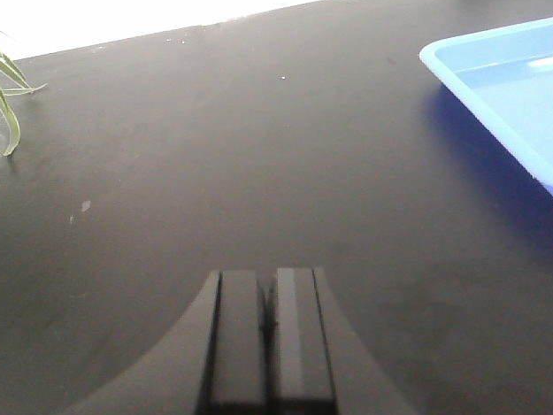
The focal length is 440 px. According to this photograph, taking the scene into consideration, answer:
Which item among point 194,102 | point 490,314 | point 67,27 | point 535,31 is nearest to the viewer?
point 490,314

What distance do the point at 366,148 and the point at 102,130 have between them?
0.304 metres

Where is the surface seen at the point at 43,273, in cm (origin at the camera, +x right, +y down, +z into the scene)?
(-17.3, 4.9, 32.5)

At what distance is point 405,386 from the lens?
21.9cm

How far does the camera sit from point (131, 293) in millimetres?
296

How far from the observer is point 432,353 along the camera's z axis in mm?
229

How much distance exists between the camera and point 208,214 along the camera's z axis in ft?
1.133

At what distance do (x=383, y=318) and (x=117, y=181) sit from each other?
0.900 feet

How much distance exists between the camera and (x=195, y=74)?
0.579 metres

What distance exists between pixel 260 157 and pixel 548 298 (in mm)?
241

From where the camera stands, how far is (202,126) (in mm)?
462

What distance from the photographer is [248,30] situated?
682mm

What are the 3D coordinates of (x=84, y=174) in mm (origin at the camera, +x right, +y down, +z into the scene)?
(-189, -32, 425)

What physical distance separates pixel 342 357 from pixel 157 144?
1.314ft

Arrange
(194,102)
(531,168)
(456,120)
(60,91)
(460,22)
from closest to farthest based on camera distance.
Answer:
(531,168) < (456,120) < (194,102) < (460,22) < (60,91)

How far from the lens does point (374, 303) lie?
0.257 meters

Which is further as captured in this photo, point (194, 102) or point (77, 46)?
point (77, 46)

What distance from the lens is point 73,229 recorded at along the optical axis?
360mm

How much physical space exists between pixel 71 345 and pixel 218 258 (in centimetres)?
10.5

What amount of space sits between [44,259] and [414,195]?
0.285 m

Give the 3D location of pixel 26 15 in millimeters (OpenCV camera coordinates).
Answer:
(-433, -332, 733)

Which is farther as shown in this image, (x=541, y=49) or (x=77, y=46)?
(x=77, y=46)

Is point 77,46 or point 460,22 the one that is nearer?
point 460,22
